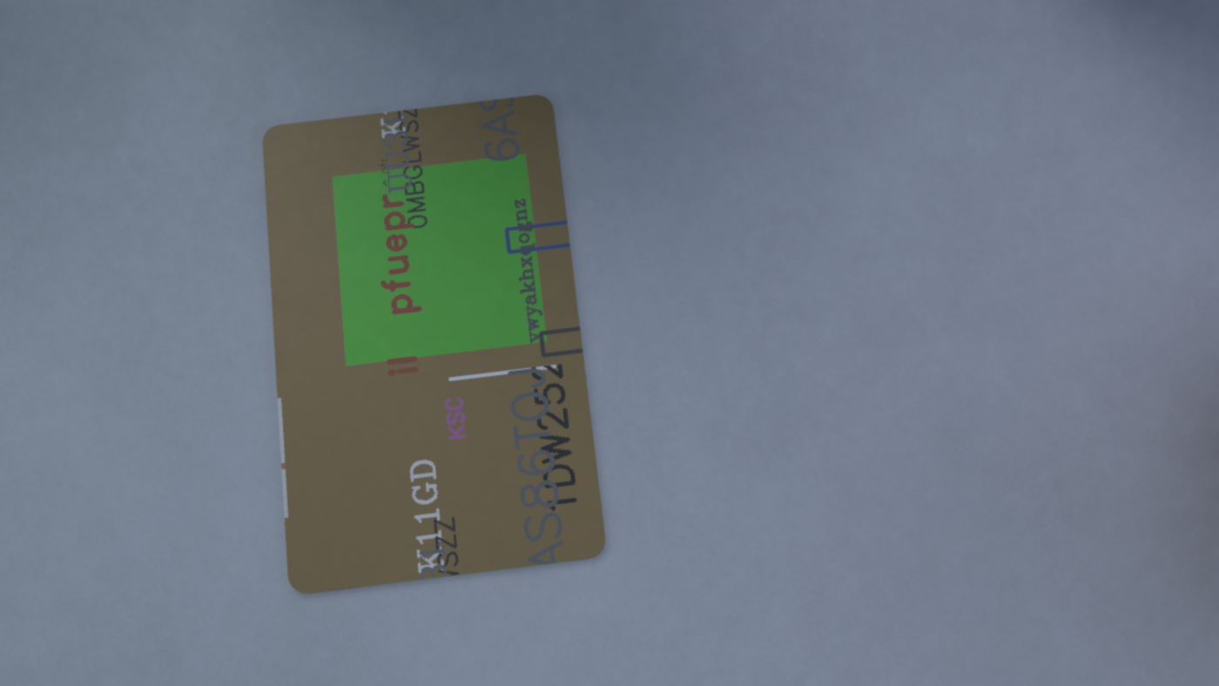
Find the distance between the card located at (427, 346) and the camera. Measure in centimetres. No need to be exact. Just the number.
23

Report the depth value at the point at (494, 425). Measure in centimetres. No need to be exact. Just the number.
23

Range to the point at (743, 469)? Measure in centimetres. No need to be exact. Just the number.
23

